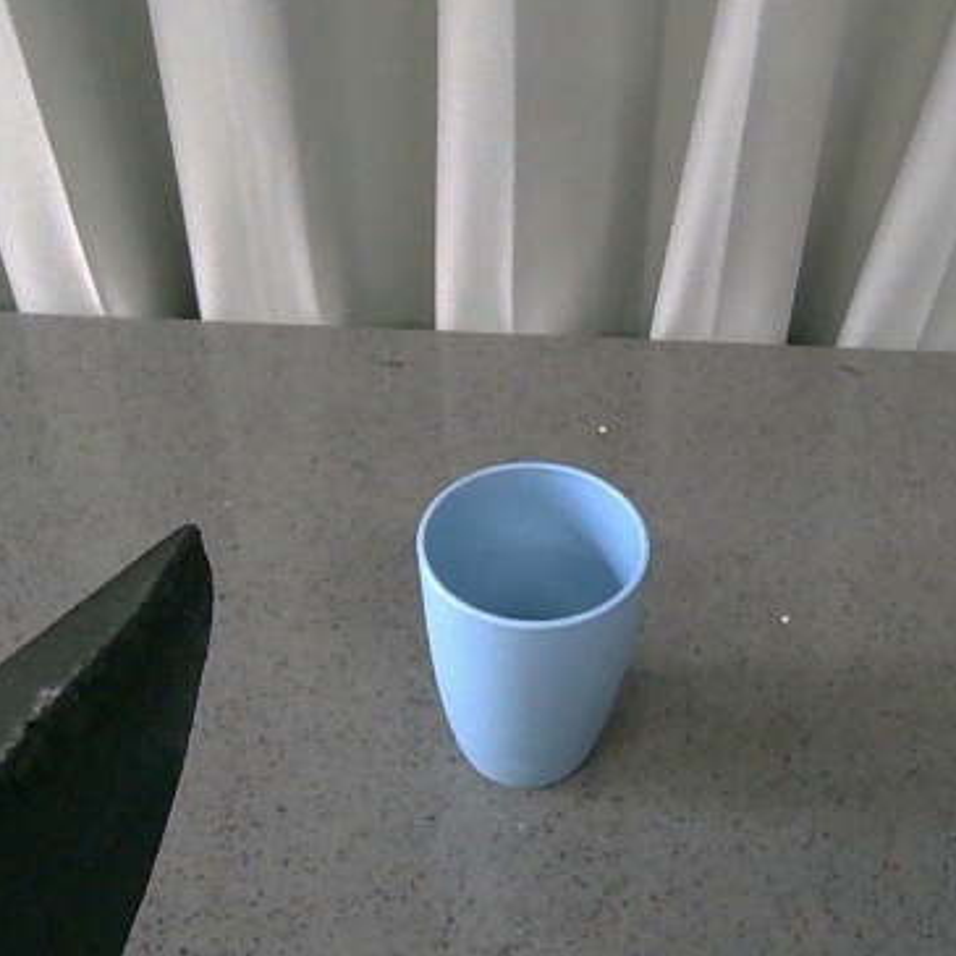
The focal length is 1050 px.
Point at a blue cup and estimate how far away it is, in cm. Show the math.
Pixel: (530, 551)
Edges: (533, 464), (533, 787)
Span in pixels = 787 - 464 = 323 px
True span ~ 11.8 cm
Depth = focal length * true span / span in pixels = 1050 * 11.8 / 323 = 38.4 cm
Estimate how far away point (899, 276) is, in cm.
62.3
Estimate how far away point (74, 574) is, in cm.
47.7
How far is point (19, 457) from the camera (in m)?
0.551
